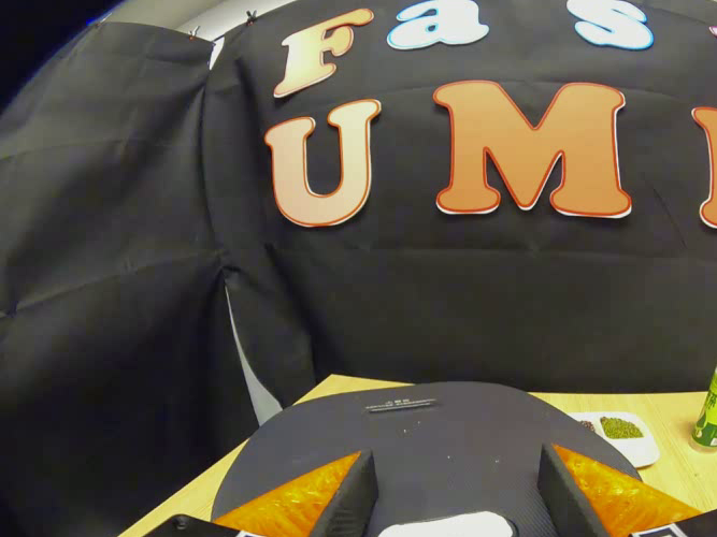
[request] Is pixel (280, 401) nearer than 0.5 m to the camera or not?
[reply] No.
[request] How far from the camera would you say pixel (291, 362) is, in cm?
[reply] Around 103.1 cm.
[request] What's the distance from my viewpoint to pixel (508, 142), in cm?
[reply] Around 52.7 cm.
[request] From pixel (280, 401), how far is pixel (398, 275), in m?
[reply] Around 0.681 m.
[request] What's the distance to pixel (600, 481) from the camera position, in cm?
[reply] Around 7.8 cm.
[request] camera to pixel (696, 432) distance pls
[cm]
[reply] Around 25.4 cm.
